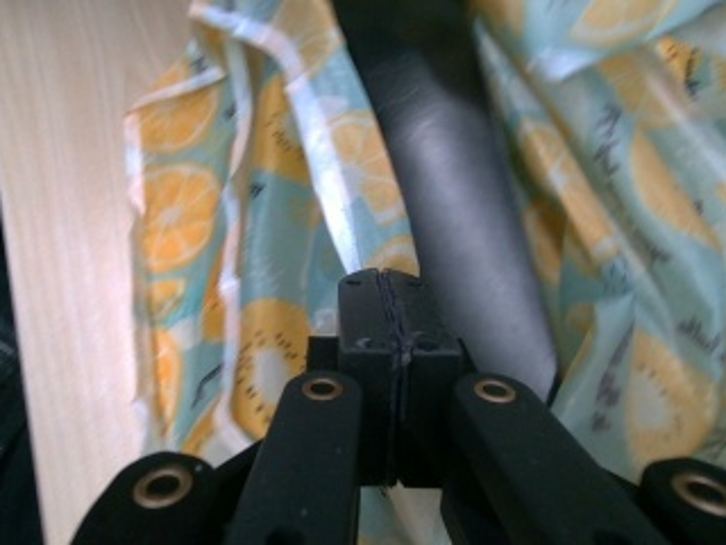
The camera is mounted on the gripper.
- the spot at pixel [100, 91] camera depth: 8.9 inches
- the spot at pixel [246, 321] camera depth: 6.0 inches
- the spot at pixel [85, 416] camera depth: 6.6 inches
